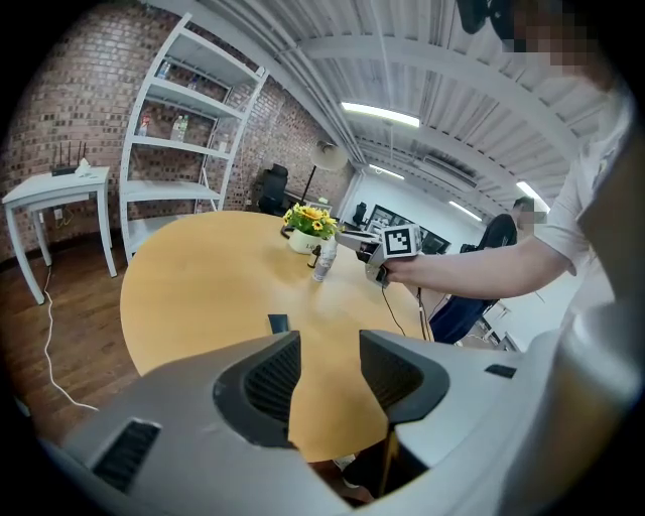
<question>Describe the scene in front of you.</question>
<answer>You are facing a rounded wooden table with a potted bunch of flowers and a clear bottle on it, in a room with brick walls and a wood floor. A person on the right is reaching over the table with a device that carries a black-and-white square marker. Tall white shelves and a small white table stand on the left, and another person is in the background on the right.</answer>
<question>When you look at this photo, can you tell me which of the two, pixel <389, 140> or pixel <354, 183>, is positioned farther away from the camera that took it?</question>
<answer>pixel <354, 183></answer>
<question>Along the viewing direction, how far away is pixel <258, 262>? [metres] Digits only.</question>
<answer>0.42</answer>
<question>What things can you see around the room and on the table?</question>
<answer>A potted bunch of flowers, a clear bottle, a handheld device with a square marker, white shelves, a small white table with a router-like device, a dark chair and two people.</answer>
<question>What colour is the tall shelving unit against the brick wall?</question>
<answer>White</answer>
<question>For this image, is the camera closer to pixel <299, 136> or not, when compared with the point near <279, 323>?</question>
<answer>no</answer>
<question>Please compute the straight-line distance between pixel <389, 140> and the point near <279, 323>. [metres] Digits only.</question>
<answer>4.77</answer>
